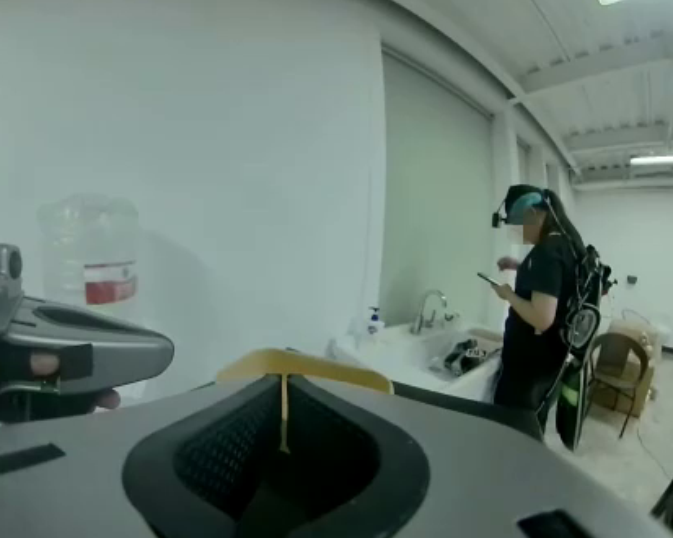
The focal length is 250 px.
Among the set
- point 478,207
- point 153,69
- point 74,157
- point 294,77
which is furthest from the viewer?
point 478,207

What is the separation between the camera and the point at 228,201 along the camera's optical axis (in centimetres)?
78.9

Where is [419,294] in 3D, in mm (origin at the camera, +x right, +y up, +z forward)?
(530, -162, 1568)

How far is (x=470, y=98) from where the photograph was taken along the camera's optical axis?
1754 millimetres

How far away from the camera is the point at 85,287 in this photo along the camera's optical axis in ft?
1.28

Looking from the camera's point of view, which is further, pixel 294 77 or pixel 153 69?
pixel 294 77

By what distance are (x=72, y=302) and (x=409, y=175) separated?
1628 millimetres

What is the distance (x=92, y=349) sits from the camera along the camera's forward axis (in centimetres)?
9.0

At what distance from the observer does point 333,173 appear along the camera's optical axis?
0.99 metres

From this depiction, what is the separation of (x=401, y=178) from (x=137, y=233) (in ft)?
4.38

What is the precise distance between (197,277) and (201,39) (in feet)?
3.07

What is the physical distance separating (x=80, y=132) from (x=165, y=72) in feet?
1.23

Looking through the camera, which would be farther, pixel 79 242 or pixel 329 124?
pixel 329 124

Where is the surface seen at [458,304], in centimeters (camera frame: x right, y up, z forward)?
(93.9, -27.1, 184.4)

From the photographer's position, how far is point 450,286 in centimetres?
175.6

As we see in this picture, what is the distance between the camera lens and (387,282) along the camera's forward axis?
1398 mm

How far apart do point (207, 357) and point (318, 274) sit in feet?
1.79

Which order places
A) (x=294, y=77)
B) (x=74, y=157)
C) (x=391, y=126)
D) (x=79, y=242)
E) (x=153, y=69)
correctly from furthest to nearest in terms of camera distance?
(x=391, y=126) > (x=294, y=77) > (x=153, y=69) > (x=74, y=157) > (x=79, y=242)

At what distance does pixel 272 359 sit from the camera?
1.003 ft

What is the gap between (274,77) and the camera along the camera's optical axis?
80.2 centimetres

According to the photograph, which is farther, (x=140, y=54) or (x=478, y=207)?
(x=478, y=207)

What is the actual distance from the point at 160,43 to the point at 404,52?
1494mm

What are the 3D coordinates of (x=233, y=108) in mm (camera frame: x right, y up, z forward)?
(-361, 596, 745)
